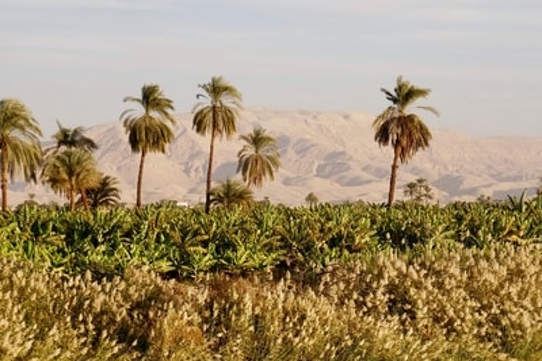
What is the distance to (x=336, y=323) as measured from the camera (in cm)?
2347

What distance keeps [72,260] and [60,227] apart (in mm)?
4058

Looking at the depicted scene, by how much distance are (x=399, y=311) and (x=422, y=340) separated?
130 centimetres

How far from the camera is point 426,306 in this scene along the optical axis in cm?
2520

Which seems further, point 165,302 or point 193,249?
point 193,249

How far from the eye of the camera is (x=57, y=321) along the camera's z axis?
22.3 meters

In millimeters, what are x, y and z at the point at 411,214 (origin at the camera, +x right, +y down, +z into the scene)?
(5142, 1237, 41716)

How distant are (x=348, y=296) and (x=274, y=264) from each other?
28.9ft

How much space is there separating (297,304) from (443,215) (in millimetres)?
17582

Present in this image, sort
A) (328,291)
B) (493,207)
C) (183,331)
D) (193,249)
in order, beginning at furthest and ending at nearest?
(493,207) > (193,249) > (328,291) > (183,331)

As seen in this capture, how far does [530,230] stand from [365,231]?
698 centimetres

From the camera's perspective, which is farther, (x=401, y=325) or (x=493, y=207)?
(x=493, y=207)

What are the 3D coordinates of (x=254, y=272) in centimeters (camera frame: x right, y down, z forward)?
(-48, 263, 3263)

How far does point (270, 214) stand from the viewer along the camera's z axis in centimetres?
3799

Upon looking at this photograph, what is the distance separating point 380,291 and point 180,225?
1182 centimetres

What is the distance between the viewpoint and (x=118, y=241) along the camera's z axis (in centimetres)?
3468

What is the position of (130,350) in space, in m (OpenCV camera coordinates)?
(-2.72, 3.31, 22.23)

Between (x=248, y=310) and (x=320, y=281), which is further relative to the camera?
(x=320, y=281)

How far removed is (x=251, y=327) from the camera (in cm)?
2273

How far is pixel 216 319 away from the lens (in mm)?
23518

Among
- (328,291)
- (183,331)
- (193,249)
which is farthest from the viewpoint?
(193,249)

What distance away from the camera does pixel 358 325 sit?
2351 cm

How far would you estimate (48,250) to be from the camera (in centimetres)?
3307
